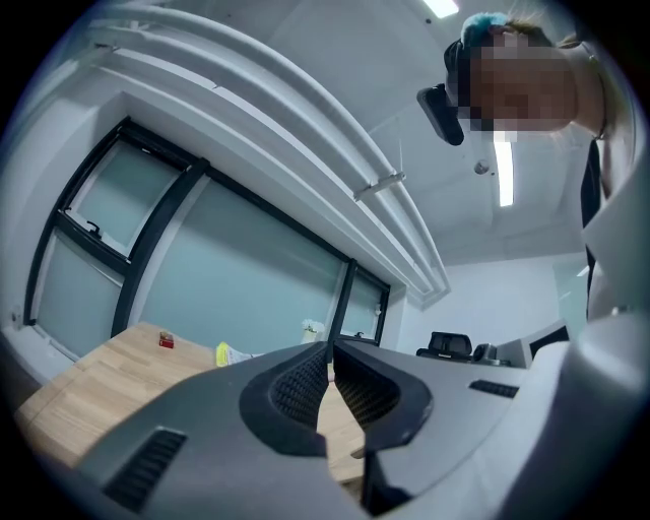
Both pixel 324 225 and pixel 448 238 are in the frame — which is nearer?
pixel 324 225

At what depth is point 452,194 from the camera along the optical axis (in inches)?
73.01

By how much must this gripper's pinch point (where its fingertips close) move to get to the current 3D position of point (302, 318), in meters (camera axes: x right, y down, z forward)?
(-0.219, 0.434, 1.154)

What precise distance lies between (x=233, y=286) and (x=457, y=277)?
322.2cm

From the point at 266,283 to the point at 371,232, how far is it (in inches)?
41.91

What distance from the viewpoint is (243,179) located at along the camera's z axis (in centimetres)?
92.4

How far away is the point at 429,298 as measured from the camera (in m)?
2.44

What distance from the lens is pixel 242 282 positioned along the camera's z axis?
98.9cm

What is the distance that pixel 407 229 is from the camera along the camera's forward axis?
1.33 m

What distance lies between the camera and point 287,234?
49.86 inches

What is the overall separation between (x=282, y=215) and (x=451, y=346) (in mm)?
1605

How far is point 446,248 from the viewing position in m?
2.57

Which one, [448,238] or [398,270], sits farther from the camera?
[448,238]

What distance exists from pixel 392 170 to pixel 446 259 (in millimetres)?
2565

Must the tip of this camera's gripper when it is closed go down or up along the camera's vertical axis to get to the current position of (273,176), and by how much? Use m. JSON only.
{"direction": "up", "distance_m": 0.606}

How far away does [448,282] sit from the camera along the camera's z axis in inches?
78.11

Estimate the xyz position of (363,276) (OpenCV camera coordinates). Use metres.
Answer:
(0.440, 0.179, 1.813)

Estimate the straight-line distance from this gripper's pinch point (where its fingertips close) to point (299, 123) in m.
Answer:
1.01

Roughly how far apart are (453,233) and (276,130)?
339.8 cm

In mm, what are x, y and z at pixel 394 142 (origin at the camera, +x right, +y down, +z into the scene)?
(833, -1468, 1504)

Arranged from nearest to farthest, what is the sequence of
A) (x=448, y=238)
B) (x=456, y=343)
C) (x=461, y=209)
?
(x=456, y=343) < (x=461, y=209) < (x=448, y=238)

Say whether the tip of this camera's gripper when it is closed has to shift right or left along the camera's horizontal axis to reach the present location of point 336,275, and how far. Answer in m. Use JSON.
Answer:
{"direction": "right", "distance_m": 0.097}

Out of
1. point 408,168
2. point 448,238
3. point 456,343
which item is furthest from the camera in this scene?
point 448,238

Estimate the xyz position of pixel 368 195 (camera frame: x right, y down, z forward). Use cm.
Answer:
(29.7, -47.7, 102.3)

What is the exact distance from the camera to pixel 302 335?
1240 mm

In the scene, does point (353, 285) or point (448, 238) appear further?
point (448, 238)

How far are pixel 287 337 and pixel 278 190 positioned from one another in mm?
1128
